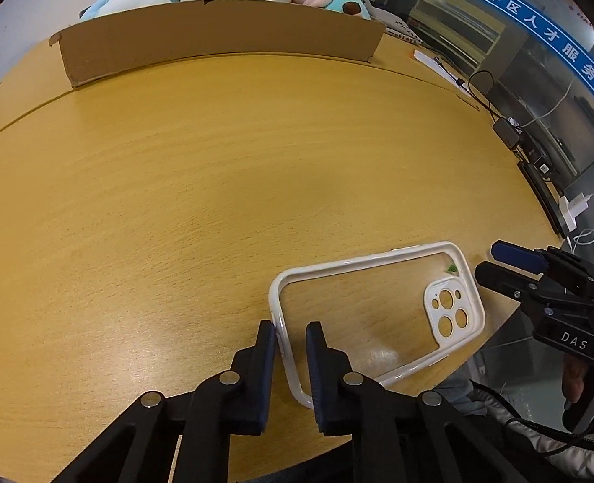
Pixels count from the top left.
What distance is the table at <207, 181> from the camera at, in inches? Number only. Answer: 6.2
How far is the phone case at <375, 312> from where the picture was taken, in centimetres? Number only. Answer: 14.0
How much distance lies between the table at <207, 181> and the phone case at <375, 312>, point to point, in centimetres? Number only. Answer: 13.1
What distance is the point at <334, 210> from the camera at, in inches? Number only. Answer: 6.6
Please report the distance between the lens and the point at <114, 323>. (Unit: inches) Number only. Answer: 4.1
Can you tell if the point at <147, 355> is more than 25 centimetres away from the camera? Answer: Nope.
